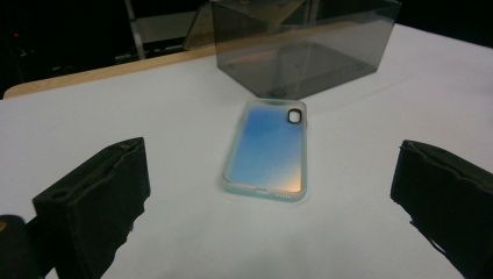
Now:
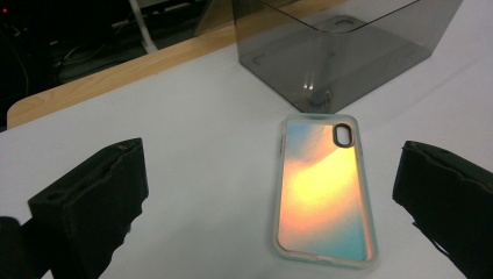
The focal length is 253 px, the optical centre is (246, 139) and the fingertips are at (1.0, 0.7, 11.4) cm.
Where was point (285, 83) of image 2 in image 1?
[254, 82]
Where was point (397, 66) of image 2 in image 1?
[345, 73]
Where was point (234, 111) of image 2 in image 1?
[206, 97]
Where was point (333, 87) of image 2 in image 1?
[292, 86]
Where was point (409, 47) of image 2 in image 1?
[359, 64]
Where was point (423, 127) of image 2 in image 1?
[363, 116]
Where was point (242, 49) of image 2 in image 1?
[220, 57]
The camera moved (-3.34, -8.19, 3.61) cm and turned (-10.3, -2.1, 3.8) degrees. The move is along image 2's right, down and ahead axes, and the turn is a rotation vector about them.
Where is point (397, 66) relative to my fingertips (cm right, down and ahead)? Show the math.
Match in image 1: (345, 73)
Lens distortion: small
With the camera's turn undone = (345, 73) rotated by (10.3, 2.1, -3.8) degrees = (357, 12)
Disparity in y = 12 - 66 = -54 px
Pixels from centre = 12 - 139 = -127 px
Depth = (focal length * move down - pixels from centre * move ahead) / disparity = (253 * (-8.19) - (-127) * 3.61) / (-54) = (-2072.07 - (-458.47)) / (-54) = -1613.6 / (-54) = 29.9 cm
Right of the camera: about 18.0 cm
Down from the camera: about -8.7 cm
Offset = (right, down, depth) - fingertips = (18.0, -8.7, 29.9) - (1.0, 0.7, 11.4) = (17.0, -9.4, 18.5) cm
Between the fingers? no
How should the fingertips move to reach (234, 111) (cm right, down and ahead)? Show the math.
Match in image 1: (206, 97)
Lens distortion: small
With the camera's turn undone = (206, 97) rotated by (10.3, 2.1, -3.8) degrees = (209, 51)
Disparity in y = 51 - 111 = -60 px
Pixels from centre = 51 - 139 = -88 px
Depth = (focal length * move down - pixels from centre * move ahead) / disparity = (253 * (-8.19) - (-88) * 3.61) / (-60) = (-2072.07 - (-317.68)) / (-60) = -1754.39 / (-60) = 29.2 cm
Right of the camera = (x - centre x) * depth / focal length = (234 - 246) * 29.2 / 253 = -1.4 cm
Down from the camera = (y - centre y) * depth / focal length = (111 - 139) * 29.2 / 253 = -3.2 cm
Offset = (right, down, depth) - fingertips = (-1.4, -3.2, 29.2) - (1.0, 0.7, 11.4) = (-2.4, -3.9, 17.8) cm
Between the fingers? no
